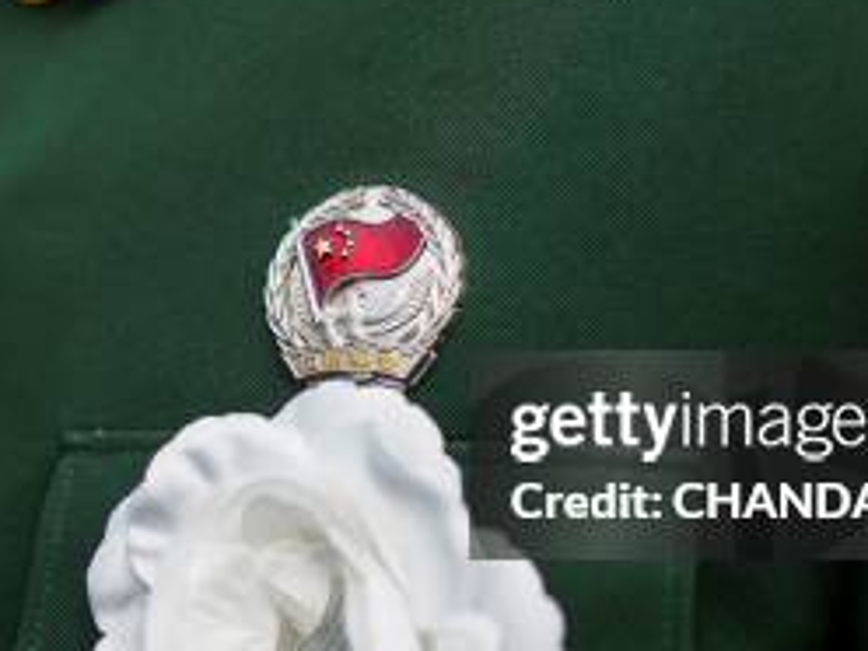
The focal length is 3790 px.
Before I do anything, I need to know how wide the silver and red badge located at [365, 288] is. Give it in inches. 1.4 in
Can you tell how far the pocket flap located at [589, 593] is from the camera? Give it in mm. 688 mm
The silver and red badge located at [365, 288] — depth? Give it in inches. 27.8 in
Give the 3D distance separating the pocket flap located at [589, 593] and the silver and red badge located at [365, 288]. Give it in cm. 7.0 cm
